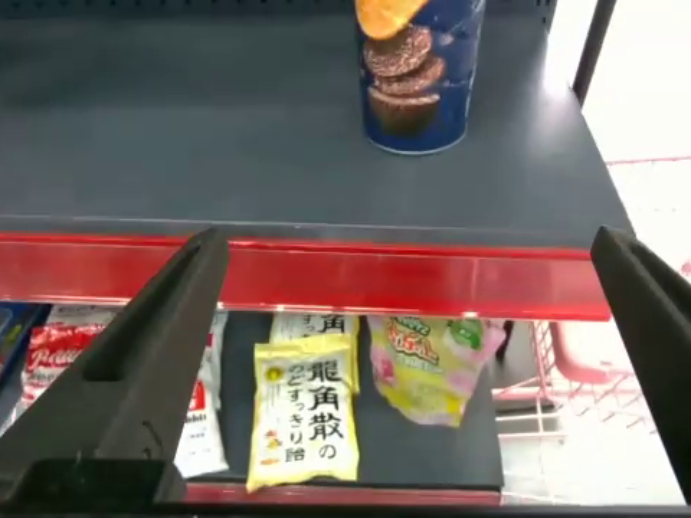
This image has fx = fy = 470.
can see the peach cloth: no
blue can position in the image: (x=415, y=72)
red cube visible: no
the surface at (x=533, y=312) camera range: 27.1cm
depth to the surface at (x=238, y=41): 41.6cm
